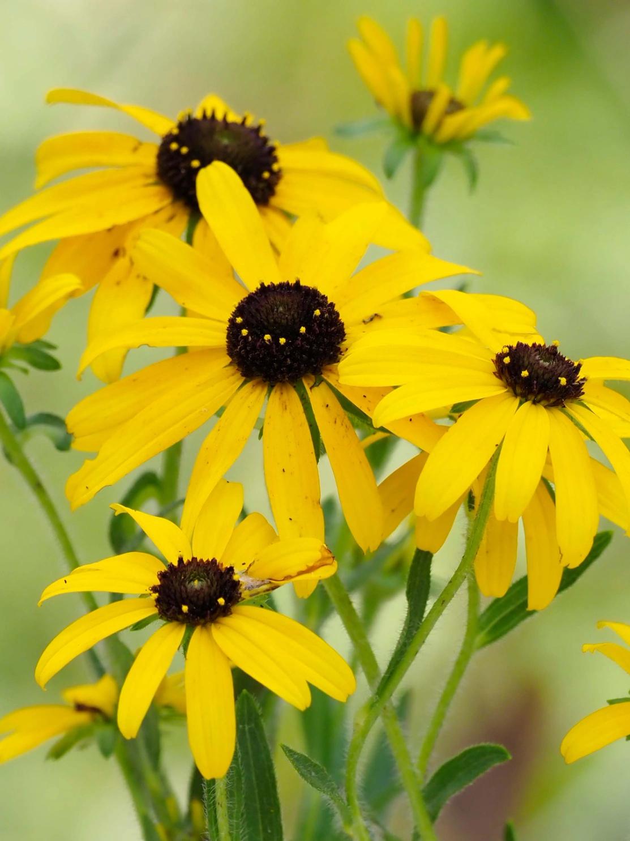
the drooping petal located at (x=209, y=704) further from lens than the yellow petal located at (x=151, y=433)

no

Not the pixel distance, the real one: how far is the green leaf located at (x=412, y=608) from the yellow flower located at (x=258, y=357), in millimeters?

41 millimeters

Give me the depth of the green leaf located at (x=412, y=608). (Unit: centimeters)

20.8 centimeters

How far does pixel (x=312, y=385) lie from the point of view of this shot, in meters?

0.215 meters

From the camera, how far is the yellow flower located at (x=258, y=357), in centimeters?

21.6 centimeters

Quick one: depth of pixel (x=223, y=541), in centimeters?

20.3 centimeters

